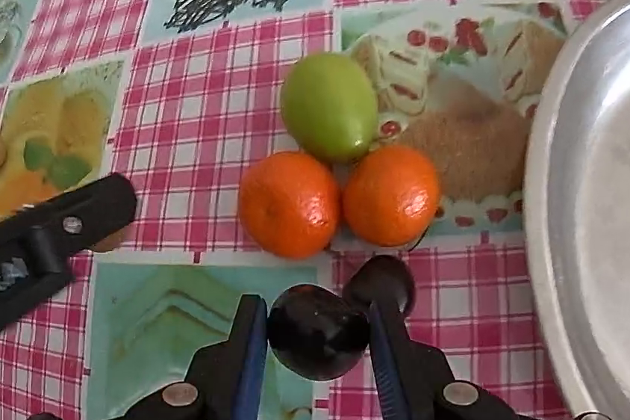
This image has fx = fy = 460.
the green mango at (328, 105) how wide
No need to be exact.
0.04 m
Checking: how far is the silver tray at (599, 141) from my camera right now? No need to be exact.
0.17 m
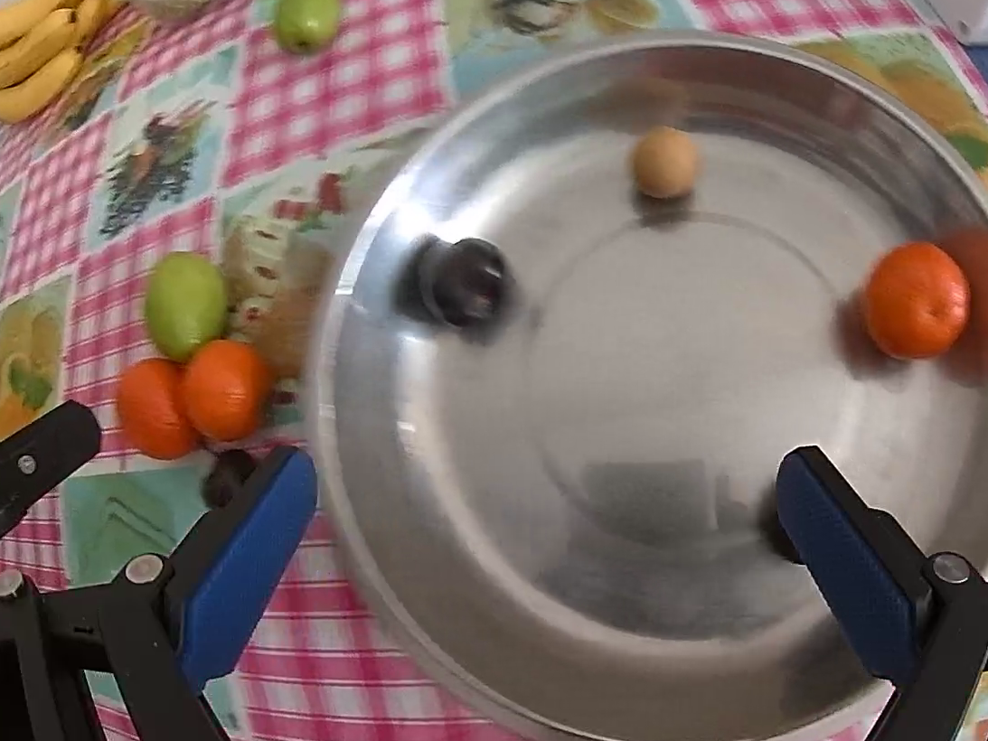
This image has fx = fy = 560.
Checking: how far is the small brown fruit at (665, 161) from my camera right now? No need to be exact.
0.18 m
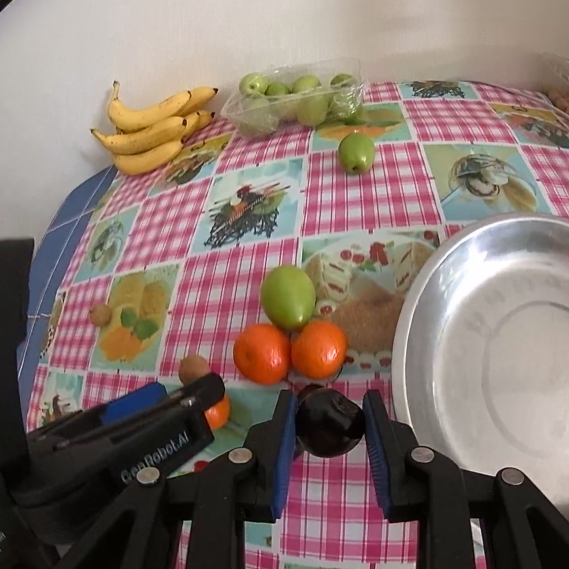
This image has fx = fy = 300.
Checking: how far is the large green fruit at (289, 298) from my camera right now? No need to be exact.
0.19 m
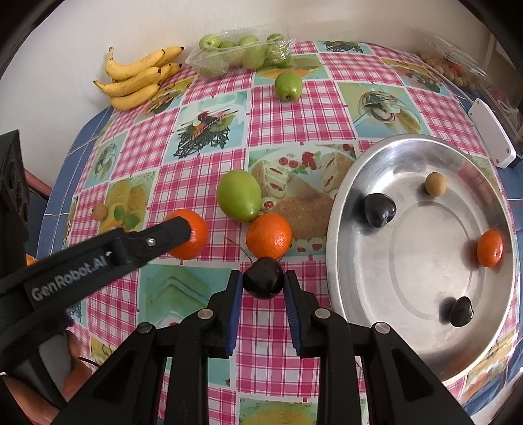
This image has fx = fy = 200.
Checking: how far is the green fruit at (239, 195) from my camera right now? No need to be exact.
0.16 m
